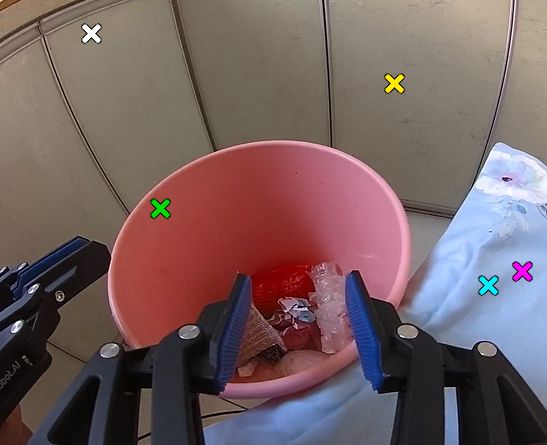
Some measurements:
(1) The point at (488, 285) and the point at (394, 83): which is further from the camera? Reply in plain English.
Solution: The point at (394, 83) is further away.
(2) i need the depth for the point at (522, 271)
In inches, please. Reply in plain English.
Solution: 5.3 inches from the camera.
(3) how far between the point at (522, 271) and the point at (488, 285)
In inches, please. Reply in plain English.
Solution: It comes to 1.5 inches.
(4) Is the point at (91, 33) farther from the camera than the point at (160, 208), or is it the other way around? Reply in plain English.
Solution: The point at (91, 33) is farther.
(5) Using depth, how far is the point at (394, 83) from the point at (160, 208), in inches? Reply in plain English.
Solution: Around 21.1 inches, point to point.
